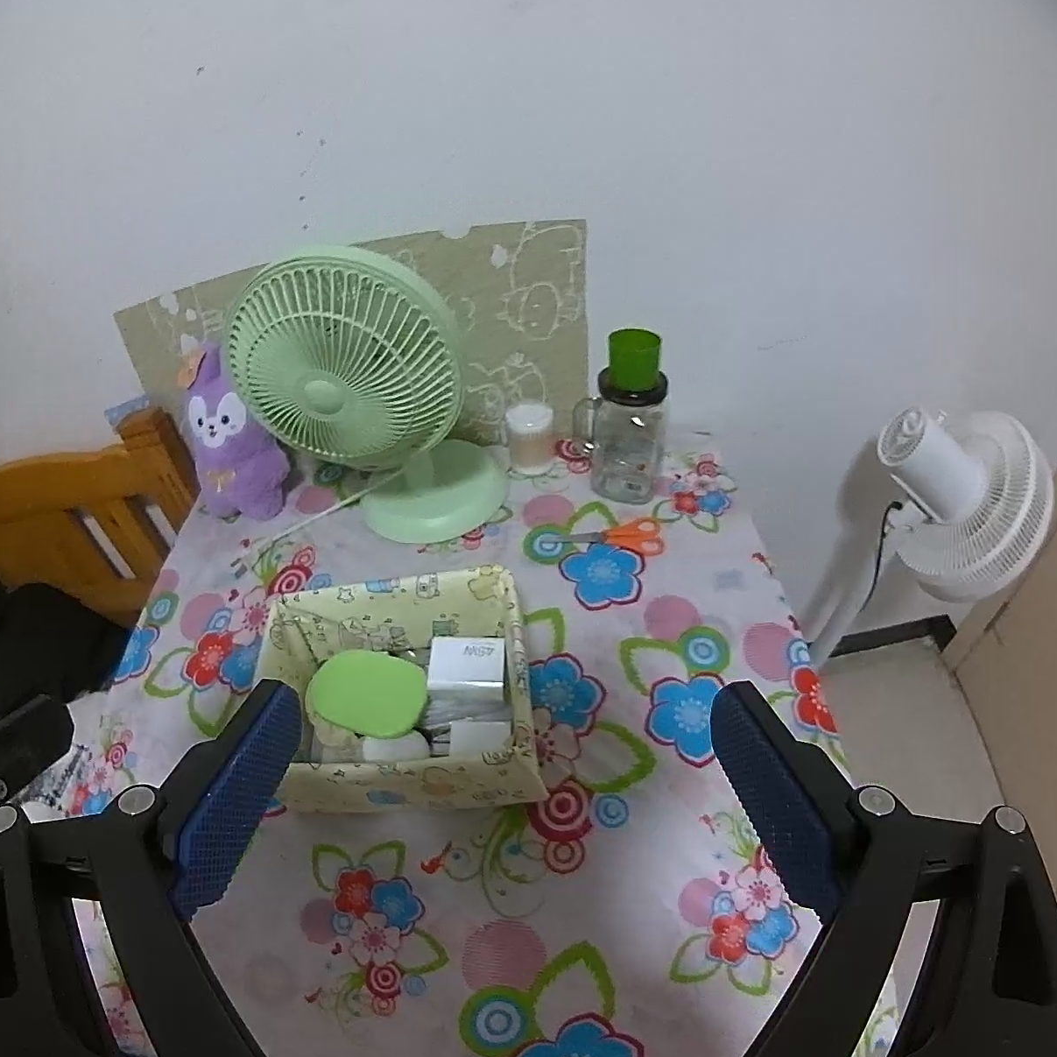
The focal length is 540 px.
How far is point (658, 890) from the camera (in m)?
0.309
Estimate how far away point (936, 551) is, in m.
0.569
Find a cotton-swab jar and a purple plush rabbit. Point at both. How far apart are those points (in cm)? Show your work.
Cotton-swab jar: pixel (527, 436), depth ≈ 60.3 cm
Purple plush rabbit: pixel (227, 442), depth ≈ 56.9 cm
Difference in the image plane ≈ 35.2 cm
Depth difference = 60.3 − 56.9 = 3.4 cm
Total distance = √(difference in the image plane² + depth difference²) = √(35.2² + 3.4²) = 35.4 cm
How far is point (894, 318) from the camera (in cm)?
56.0
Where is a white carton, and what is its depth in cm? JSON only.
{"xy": [466, 663], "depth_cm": 39.1}
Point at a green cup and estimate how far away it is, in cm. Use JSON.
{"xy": [635, 359], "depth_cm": 47.5}
